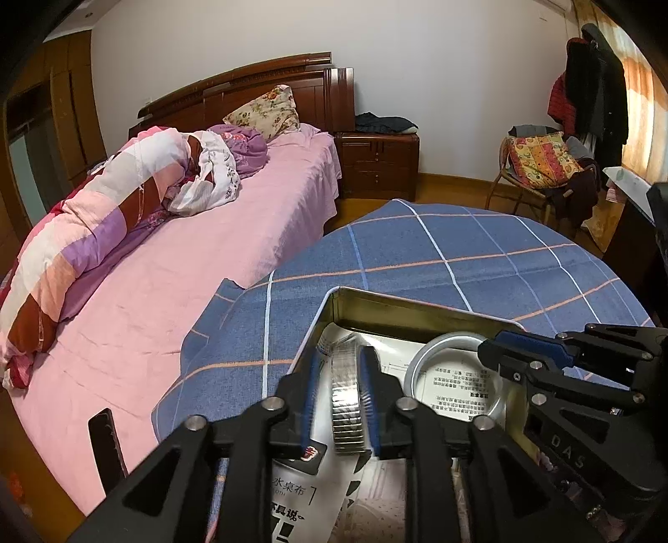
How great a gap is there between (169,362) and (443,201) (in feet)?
5.948

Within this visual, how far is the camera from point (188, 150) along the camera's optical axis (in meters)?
0.745

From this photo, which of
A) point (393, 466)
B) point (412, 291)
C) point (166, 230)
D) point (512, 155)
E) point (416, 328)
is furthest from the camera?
point (512, 155)

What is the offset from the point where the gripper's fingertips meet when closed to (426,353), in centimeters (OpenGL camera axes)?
(6.1, -0.9, -3.1)

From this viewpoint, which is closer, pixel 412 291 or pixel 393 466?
pixel 393 466

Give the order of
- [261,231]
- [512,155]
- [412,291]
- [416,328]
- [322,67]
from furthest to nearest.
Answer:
1. [322,67]
2. [512,155]
3. [261,231]
4. [412,291]
5. [416,328]

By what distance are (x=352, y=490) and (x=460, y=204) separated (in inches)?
73.87

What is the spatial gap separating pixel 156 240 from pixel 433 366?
31.19 inches

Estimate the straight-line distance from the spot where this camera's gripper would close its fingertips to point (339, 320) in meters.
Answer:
0.069

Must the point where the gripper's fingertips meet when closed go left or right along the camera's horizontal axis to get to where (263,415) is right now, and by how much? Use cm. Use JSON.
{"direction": "left", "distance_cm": 2.2}

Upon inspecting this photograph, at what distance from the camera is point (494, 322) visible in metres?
0.153

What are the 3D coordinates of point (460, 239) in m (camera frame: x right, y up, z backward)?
(0.149, 0.059, -0.281)

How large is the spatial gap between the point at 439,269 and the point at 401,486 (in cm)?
20.3

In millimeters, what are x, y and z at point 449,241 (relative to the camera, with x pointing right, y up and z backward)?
(133, 56, -280)

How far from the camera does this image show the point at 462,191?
177.5cm

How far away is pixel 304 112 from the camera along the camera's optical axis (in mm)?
1386

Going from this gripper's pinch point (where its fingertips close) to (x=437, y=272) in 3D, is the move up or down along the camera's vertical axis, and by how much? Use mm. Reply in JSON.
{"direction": "up", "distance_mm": 51}

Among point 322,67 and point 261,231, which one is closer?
point 261,231

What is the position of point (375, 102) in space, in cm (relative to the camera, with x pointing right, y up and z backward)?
(28.6, 135.1, -149.9)

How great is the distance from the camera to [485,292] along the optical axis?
227 millimetres

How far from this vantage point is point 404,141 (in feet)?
4.428

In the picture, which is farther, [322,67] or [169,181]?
[322,67]

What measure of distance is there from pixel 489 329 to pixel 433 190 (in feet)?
6.265

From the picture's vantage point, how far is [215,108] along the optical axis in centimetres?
137.2

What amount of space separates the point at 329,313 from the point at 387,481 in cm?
12.2

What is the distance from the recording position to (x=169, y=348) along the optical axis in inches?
14.38

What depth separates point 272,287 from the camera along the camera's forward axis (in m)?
0.239
